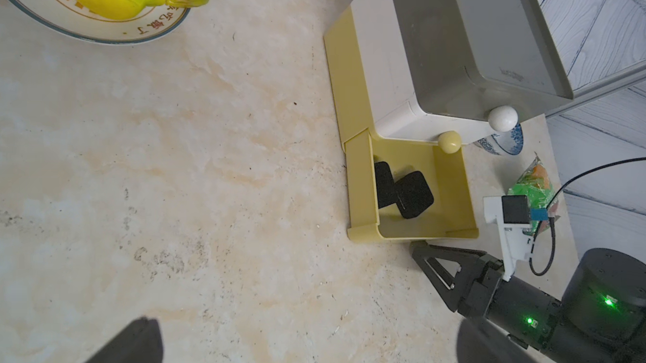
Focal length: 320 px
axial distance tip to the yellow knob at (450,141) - 29 cm.
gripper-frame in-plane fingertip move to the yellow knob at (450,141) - Right: 19 cm / down: 9 cm.
